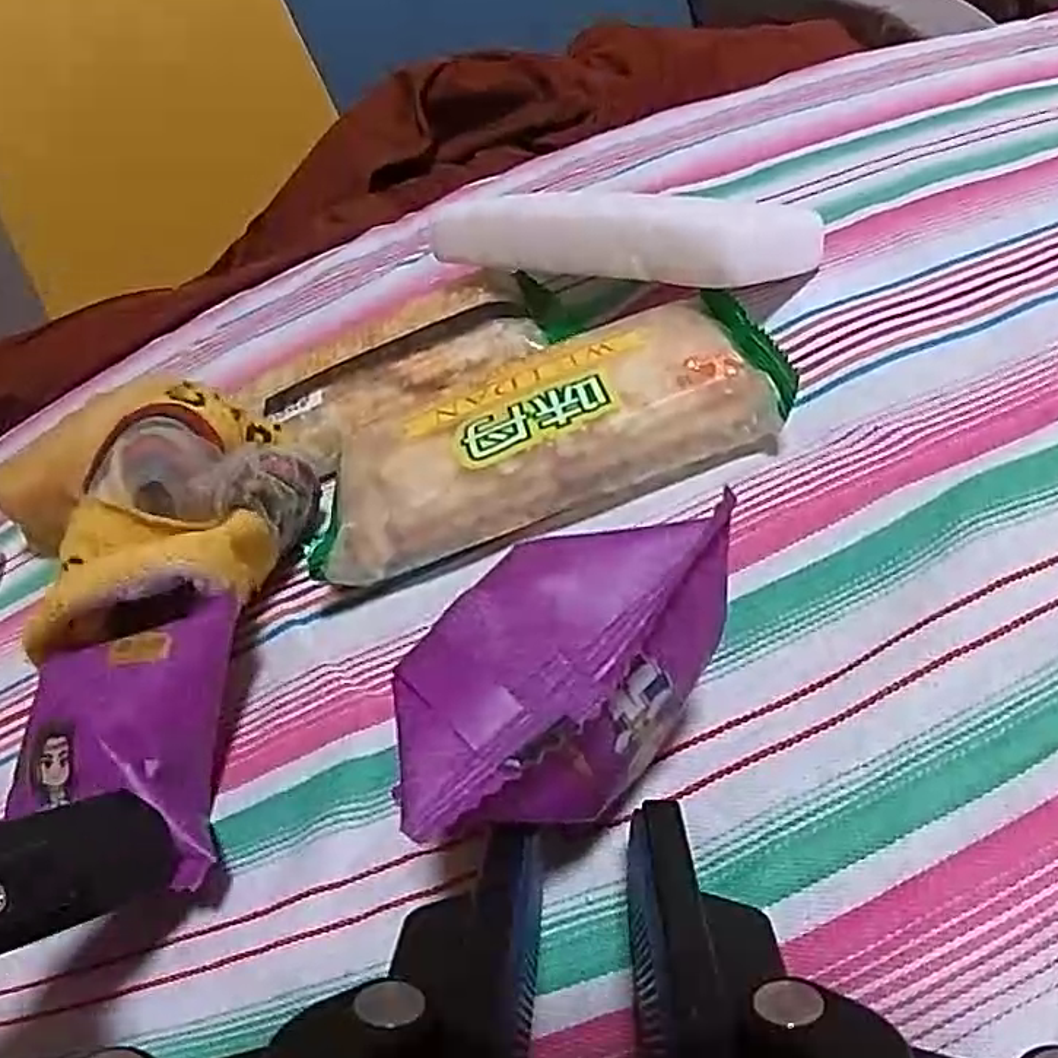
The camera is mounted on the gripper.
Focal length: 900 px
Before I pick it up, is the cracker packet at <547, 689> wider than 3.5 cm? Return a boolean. True
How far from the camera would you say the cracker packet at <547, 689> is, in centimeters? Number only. 10.6
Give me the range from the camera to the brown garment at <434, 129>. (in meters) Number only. 0.505
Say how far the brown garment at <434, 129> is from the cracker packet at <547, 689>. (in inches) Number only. 20.0
